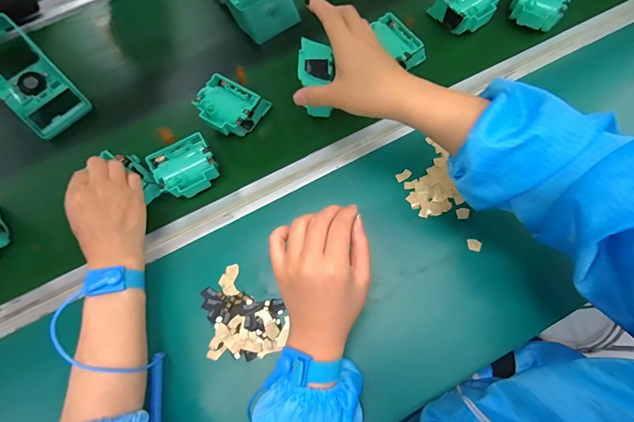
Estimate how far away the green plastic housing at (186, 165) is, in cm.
43.6
